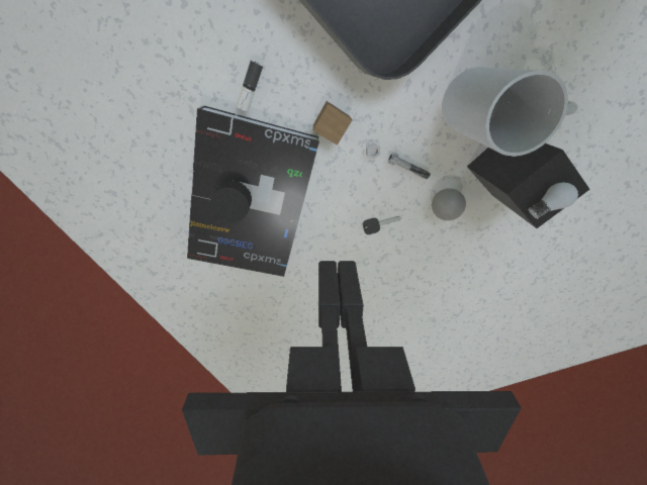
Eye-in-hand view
**Question:** If I'm looking through this camera, how far away is the book @ [268, 183] in centimetres? No need to be exact. Use a full sentence.
**Answer:** From where the picture was taken, the book @ [268, 183] is about 39 cm away.

**Question:** If I'm looking through this camera, how far away is the key @ [376, 224] in centimetres? No need to be exact. Use a full sentence.
**Answer:** From where the picture was taken, the key @ [376, 224] is about 45 cm away.

**Question:** If I'm looking through this camera, how far away is the battery @ [249, 85] in centimetres? No need to be exact. Use a full sentence.
**Answer:** From where the picture was taken, the battery @ [249, 85] is about 34 cm away.

**Question:** If I'm looking through this camera, how far away is the bolt @ [407, 166] in centimetres? No need to be exact. Use a full sentence.
**Answer:** From where the picture was taken, the bolt @ [407, 166] is about 40 cm away.

**Question:** If I'm looking through this camera, how far away is point [43, 302] in centimetres? No need to be exact. Use a full sentence.
**Answer:** From where the picture was taken, point [43, 302] is about 133 cm away.

**Question:** If I'm looking through this camera, how far away is the cube @ [332, 122] in centimetres? No need to be exact. Use a full sentence.
**Answer:** From where the picture was taken, the cube @ [332, 122] is about 35 cm away.

**Question:** Quick one: depth of the mug @ [514, 111] in centimetres? No need to be exact. Use a full sentence.
**Answer:** The z-distance from the camera to the mug @ [514, 111] is 34 cm.

**Question:** delta depth the nut @ [377, 152] vs the bulb @ [555, 199] in centimetres? No need to be exact. Use a full sentence.
**Answer:** The difference in camera distance, the nut @ [377, 152] minus the bulb @ [555, 199], is 8 cm.

